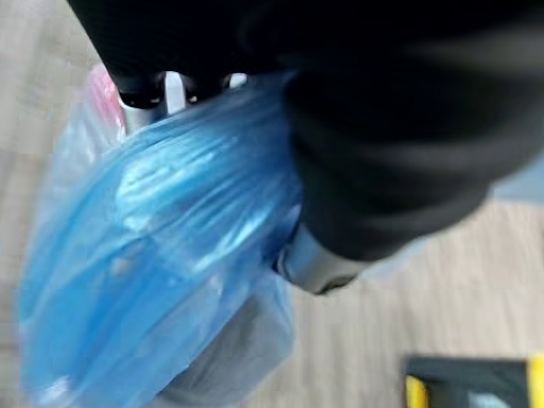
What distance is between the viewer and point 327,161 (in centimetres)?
6.8

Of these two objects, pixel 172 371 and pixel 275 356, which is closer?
pixel 172 371

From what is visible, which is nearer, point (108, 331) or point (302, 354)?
point (108, 331)

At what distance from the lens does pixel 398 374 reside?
1143 mm

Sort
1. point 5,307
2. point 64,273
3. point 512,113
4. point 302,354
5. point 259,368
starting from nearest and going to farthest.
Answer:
point 512,113 < point 64,273 < point 259,368 < point 5,307 < point 302,354

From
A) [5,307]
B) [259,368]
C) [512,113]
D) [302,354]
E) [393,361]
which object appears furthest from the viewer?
[393,361]

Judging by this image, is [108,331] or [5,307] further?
[5,307]

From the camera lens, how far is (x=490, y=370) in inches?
40.66

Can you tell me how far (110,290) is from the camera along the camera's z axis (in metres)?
0.093

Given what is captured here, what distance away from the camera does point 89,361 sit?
0.326ft

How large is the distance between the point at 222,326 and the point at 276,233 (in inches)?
1.61

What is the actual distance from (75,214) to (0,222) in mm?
548

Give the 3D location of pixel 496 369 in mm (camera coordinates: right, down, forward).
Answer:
(697, 515, 1022)

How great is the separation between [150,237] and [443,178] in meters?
0.073

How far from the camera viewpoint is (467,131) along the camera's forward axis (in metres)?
0.058

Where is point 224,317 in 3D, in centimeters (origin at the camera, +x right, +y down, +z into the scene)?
(-1.6, 3.8, 10.9)

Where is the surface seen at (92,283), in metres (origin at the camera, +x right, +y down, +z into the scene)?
(-0.052, 0.023, 0.093)

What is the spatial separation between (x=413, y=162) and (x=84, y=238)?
90 mm

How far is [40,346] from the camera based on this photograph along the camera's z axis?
0.096 meters

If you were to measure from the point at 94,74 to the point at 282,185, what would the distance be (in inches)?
5.52

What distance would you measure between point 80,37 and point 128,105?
2.318ft

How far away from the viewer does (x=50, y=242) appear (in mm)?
105

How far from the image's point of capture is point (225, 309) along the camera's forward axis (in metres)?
0.106
